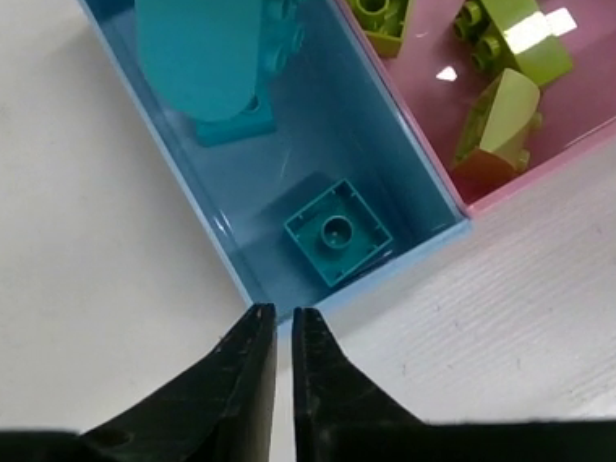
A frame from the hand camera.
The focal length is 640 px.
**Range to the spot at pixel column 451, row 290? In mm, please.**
271 mm or so.

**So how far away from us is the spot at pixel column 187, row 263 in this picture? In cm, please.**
Depth: 27.2 cm.

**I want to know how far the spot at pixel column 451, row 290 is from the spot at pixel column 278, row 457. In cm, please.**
~10.1 cm

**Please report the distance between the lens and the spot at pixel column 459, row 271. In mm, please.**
Roughly 271 mm from the viewpoint.

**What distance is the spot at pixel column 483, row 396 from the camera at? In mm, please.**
That's 265 mm.

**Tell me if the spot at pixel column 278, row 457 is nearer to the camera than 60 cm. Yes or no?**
yes

